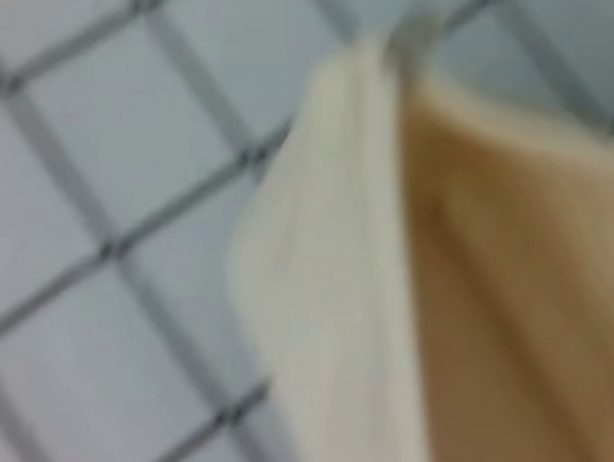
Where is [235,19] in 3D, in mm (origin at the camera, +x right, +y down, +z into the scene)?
(-19, -57, 328)

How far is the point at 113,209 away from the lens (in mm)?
313

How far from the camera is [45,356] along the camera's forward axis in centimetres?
29.9

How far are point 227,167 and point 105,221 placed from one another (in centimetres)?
3.4

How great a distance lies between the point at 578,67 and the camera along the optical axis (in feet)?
1.078

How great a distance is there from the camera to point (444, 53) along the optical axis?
329mm

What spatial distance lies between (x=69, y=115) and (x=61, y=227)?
3.0 cm

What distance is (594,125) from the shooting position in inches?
12.69

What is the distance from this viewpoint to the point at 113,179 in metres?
0.314

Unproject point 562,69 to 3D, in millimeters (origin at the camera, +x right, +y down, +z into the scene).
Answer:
(70, -44, 328)

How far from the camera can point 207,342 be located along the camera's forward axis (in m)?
0.304

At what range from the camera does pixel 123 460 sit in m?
0.294
